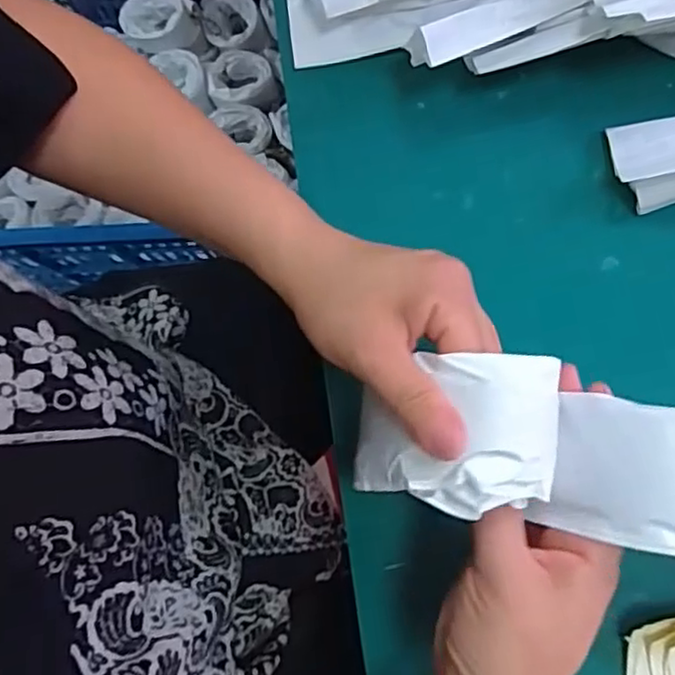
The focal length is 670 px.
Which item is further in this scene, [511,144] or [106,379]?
[511,144]

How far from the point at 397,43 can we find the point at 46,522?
0.324 meters

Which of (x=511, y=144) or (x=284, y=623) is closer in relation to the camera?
(x=511, y=144)

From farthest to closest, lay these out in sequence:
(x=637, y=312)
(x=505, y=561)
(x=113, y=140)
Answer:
(x=637, y=312), (x=113, y=140), (x=505, y=561)

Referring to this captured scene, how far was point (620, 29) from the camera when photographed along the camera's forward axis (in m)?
0.352

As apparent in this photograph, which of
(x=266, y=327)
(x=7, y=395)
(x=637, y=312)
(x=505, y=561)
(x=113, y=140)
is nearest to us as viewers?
(x=7, y=395)

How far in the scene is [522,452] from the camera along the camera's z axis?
264 mm

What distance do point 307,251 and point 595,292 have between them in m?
0.181

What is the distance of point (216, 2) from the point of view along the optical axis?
1011 millimetres

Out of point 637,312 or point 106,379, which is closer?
point 106,379

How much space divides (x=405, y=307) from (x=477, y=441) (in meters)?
0.060

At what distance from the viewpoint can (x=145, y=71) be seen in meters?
0.330

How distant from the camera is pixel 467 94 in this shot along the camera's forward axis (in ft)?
1.333

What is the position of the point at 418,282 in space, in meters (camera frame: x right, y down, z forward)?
(0.035, -0.024, 0.279)

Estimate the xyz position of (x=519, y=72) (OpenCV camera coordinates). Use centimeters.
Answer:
(11.8, -17.1, 40.5)

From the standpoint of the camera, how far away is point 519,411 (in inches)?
10.44

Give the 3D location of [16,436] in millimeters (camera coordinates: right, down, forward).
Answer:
(-105, 30, 242)

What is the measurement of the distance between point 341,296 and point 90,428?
109 mm

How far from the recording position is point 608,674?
1.168 feet

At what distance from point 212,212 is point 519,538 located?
7.68 inches

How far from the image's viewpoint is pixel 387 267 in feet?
0.949

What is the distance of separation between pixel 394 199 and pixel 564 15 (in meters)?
0.145

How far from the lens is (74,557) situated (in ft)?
0.819
